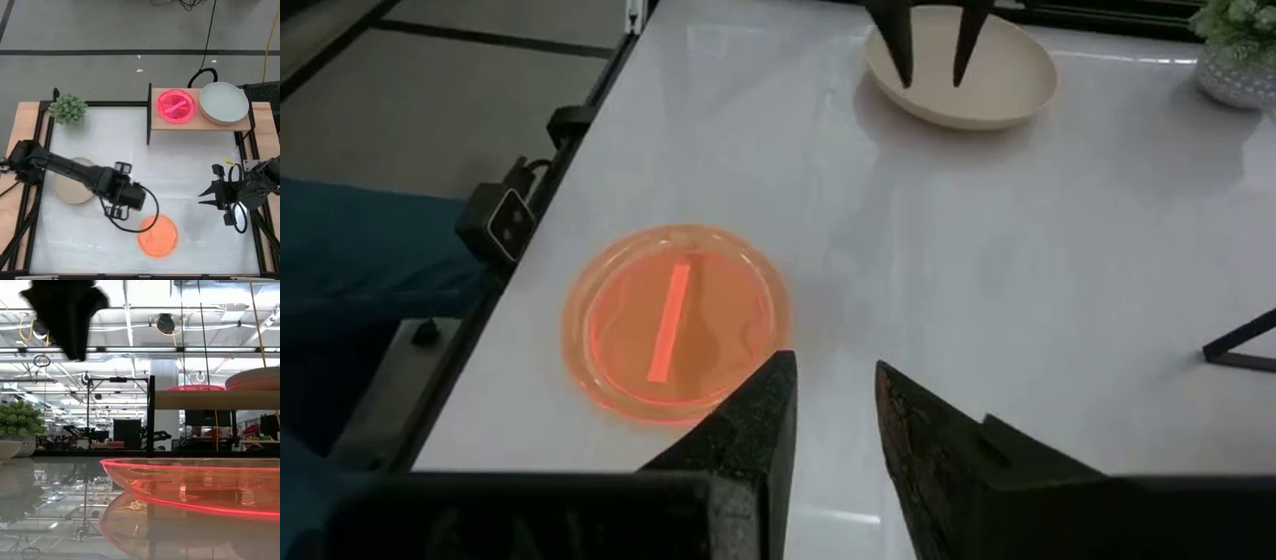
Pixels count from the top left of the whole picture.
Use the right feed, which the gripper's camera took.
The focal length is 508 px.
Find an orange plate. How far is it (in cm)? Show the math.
Location: (676, 324)
Edges: (587, 392), (753, 248)
Span in pixels = sqrt((753 - 587)^2 + (392 - 248)^2) = 220 px
True span: about 15.4 cm
Distance = focal length * true span / span in pixels = 508 * 15.4 / 220 = 35.6 cm
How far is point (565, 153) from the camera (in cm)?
46.0
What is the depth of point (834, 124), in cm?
49.4
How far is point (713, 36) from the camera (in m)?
0.577
